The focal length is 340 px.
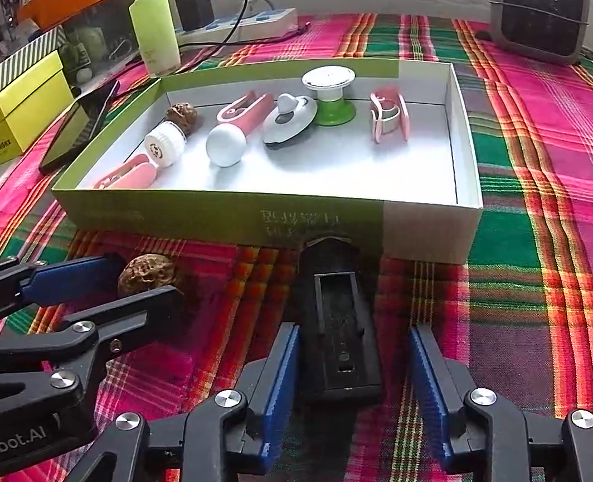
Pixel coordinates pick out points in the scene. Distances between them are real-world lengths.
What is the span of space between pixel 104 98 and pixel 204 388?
1.214 feet

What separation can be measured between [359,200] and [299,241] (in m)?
0.04

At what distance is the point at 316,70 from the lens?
0.21 metres

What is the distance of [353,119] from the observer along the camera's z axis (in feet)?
0.73

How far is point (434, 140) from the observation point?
7.66 inches

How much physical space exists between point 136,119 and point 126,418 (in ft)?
0.80

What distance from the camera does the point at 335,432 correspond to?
106 millimetres

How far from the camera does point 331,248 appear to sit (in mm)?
133

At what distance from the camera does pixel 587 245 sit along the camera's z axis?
12.8 centimetres

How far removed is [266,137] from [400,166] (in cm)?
8.5

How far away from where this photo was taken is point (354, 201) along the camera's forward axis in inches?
4.90

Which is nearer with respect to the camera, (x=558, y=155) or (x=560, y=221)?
(x=560, y=221)

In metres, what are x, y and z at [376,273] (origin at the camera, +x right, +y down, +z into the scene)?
(0.034, 0.014, 0.144)

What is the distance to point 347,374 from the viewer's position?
0.10 metres

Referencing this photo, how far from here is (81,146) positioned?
11.02 inches

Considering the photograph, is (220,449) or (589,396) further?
(589,396)

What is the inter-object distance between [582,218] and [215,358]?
0.20 meters

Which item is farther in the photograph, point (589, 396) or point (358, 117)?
point (358, 117)

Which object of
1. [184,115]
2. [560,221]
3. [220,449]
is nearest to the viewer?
[220,449]

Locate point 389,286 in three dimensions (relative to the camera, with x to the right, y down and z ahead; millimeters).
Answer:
(38, 19, 138)

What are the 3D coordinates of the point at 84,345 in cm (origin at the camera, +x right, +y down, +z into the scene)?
(-6.5, 3.0, 8.6)

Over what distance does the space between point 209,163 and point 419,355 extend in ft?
0.58

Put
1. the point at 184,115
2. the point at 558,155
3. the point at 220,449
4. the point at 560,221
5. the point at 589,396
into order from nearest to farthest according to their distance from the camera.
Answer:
the point at 220,449 → the point at 589,396 → the point at 560,221 → the point at 558,155 → the point at 184,115
